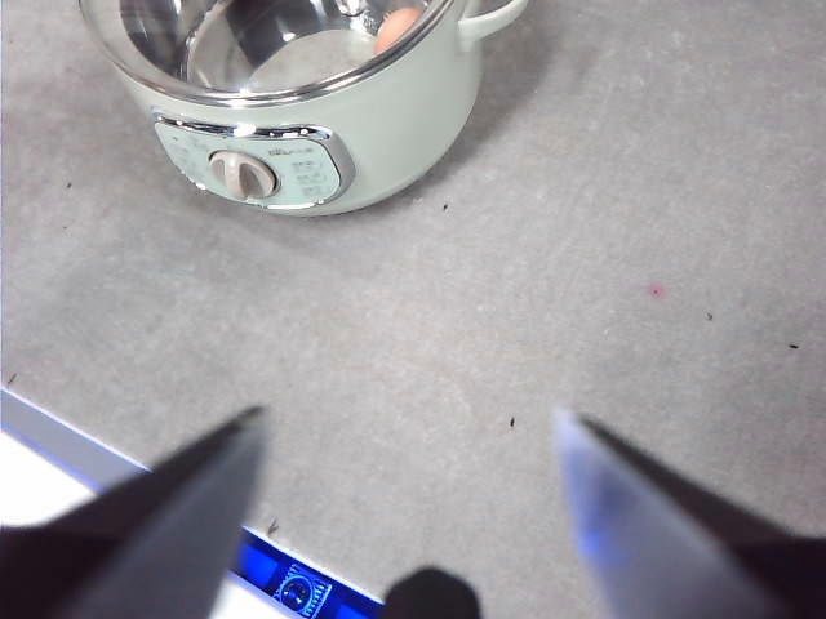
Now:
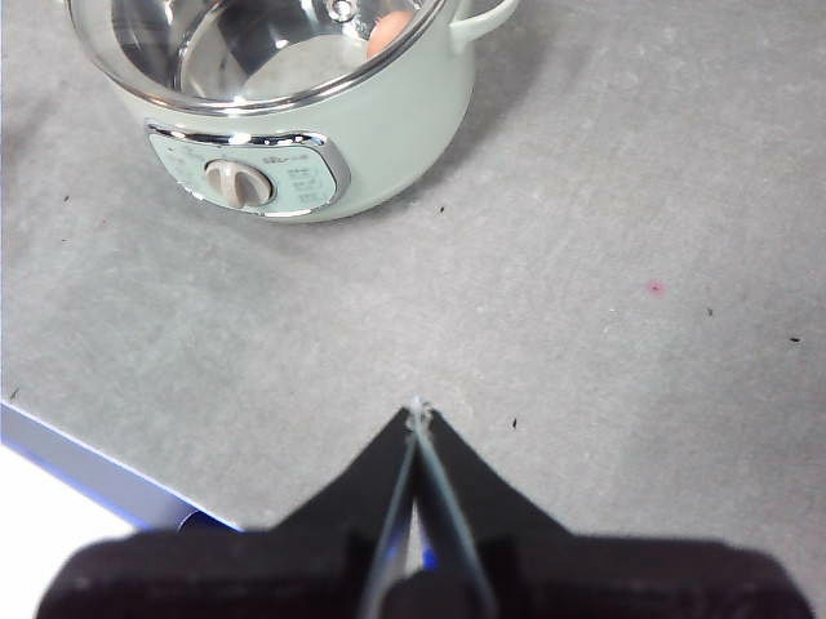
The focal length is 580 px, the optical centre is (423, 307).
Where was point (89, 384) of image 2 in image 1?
[87, 372]
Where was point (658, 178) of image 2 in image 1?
[662, 182]
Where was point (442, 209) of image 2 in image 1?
[445, 207]
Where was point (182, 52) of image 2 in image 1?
[189, 42]
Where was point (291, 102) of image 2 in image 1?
[296, 95]
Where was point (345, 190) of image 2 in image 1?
[349, 184]
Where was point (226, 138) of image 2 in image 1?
[231, 129]
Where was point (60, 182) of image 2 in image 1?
[63, 169]
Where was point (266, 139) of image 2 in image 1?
[271, 131]
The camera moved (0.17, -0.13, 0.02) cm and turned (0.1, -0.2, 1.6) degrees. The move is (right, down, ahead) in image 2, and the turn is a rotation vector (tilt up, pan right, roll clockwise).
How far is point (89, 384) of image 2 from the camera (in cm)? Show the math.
Match in image 1: (87, 372)
Lens distortion: small
Corrected for the turn = (87, 372) rotated by (-0.1, 0.2, -1.6) degrees = (92, 382)
Shift in x = 92 − 89 = 3 px, too small to triangulate
Depth by eye ≈ 40.6 cm
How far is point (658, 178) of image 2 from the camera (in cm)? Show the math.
Match in image 1: (662, 182)
Lens distortion: small
Corrected for the turn = (662, 182) rotated by (-0.1, 0.2, -1.6) degrees = (661, 176)
Shift in x = 661 − 658 = 3 px, too small to triangulate
Depth by eye ≈ 42.2 cm
